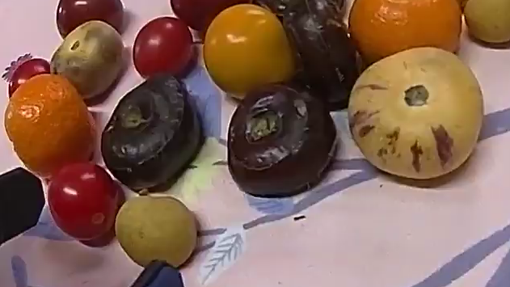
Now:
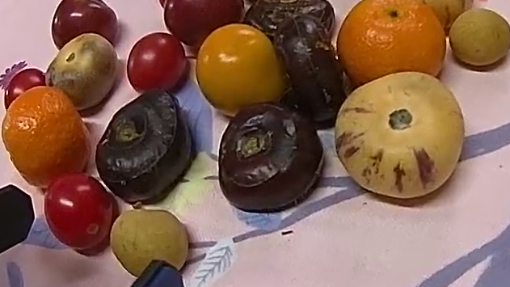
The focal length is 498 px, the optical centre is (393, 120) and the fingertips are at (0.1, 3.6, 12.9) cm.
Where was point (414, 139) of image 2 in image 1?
[431, 117]
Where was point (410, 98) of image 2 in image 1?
[426, 74]
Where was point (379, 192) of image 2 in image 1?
[396, 173]
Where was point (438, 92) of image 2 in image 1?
[456, 68]
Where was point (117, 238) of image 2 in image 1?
[123, 227]
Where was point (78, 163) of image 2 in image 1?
[84, 151]
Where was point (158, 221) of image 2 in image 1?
[165, 208]
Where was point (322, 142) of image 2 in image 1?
[335, 124]
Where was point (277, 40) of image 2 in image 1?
[287, 19]
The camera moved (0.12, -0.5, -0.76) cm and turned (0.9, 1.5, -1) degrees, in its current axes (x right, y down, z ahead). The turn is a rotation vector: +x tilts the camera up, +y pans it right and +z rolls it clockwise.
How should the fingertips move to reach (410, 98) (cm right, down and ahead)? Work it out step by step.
In image 1: (426, 74)
Lens distortion: small
Without the rotation = (426, 74) rotated by (-0.9, -1.5, 1) degrees = (414, 82)
Shift in y = 82 - 98 = -16 px
Pixels from centre = 82 - 120 = -38 px
Depth = (focal length * move down - pixels from centre * move ahead) / shift = (498 * (-0.5) - (-38) * (-0.76)) / (-16) = (-249 - 28.88) / (-16) = -277.88 / (-16) = 17.4 cm
Right of the camera = (x - centre x) * depth / focal length = (410 - 393) * 17.4 / 498 = 0.6 cm
Down from the camera = (y - centre y) * depth / focal length = (98 - 120) * 17.4 / 498 = -0.8 cm
From the fingertips = (right, down, depth) - fingertips = (0.6, -0.8, 17.4) - (0.1, 3.6, 12.9) = (0.5, -4.4, 4.5) cm
Between the fingers? no
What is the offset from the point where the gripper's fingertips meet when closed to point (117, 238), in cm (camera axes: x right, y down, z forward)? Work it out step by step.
In image 1: (123, 227)
Lens distortion: too large to triangulate
Depth: about 15.4 cm
Right of the camera: about -9.8 cm
Down from the camera: about 4.2 cm
From the fingertips = (right, down, depth) - fingertips = (-9.8, 4.2, 15.4) - (0.1, 3.6, 12.9) = (-9.9, 0.6, 2.5) cm
Between the fingers? no
